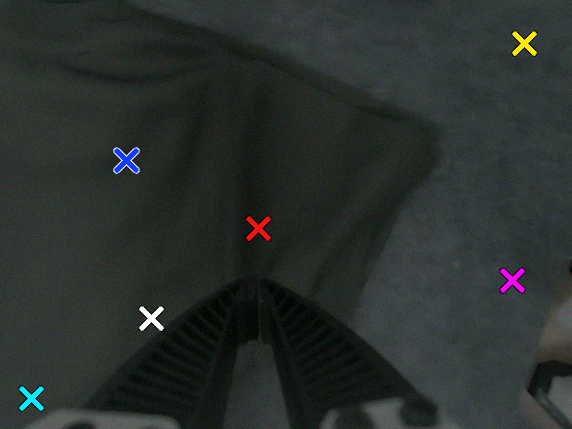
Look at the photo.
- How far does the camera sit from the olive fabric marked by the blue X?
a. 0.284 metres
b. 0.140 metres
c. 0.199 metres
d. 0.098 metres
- c
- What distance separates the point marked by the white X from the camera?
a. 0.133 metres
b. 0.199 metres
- b
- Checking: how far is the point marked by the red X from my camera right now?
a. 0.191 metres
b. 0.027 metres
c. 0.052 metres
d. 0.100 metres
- a
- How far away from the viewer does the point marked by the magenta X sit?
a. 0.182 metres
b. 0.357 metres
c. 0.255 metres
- a
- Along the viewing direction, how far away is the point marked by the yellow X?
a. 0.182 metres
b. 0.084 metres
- a
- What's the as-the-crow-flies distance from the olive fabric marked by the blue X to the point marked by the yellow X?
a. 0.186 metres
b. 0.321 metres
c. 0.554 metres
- a
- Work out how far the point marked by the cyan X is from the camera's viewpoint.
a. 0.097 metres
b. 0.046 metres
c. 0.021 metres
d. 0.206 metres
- d
